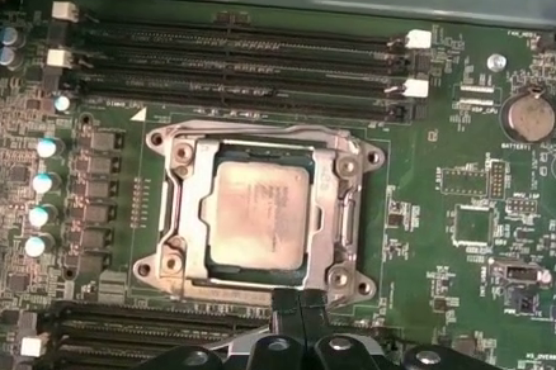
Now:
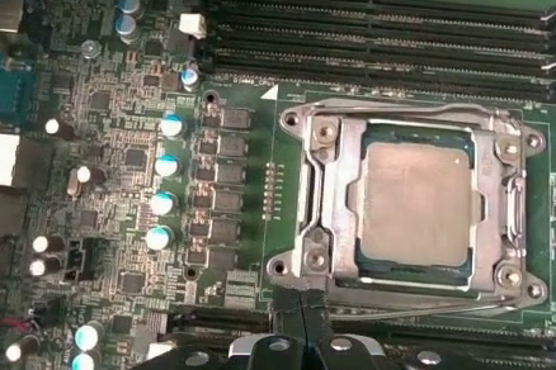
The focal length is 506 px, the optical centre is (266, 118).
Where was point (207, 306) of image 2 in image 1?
[83, 301]
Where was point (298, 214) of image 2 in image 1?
[160, 224]
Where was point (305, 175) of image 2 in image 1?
[165, 190]
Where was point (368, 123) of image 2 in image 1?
[222, 143]
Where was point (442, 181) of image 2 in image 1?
[284, 196]
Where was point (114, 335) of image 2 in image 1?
[5, 326]
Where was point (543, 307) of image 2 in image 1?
[372, 302]
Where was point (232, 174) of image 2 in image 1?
[101, 189]
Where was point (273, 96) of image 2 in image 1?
[142, 118]
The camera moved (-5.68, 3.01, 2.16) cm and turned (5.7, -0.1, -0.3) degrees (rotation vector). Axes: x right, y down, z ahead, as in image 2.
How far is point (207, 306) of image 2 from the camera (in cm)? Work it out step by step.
In image 1: (83, 301)
Lens distortion: small
Corrected for the turn = (83, 301) rotated by (-5.7, 0.1, 0.3) degrees = (75, 359)
Disparity in x = 75 - 207 = -132 px
Pixels from centre = 75 - 266 = -191 px
Depth = (focal length · move right - pixels from centre · move ahead) / disparity = (506 · (-5.68) - (-191) · 2.16) / (-132) = (-2874.08 - (-412.56)) / (-132) = -2461.52 / (-132) = 18.6 cm
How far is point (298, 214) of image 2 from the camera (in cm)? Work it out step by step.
In image 1: (160, 224)
Lens distortion: small
Corrected for the turn = (160, 224) rotated by (-5.7, 0.1, 0.3) degrees = (157, 277)
Disparity in x = 157 - 298 = -141 px
Pixels from centre = 157 - 266 = -109 px
Depth = (focal length · move right - pixels from centre · move ahead) / disparity = (506 · (-5.68) - (-109) · 2.16) / (-141) = (-2874.08 - (-235.44)) / (-141) = -2638.64 / (-141) = 18.7 cm
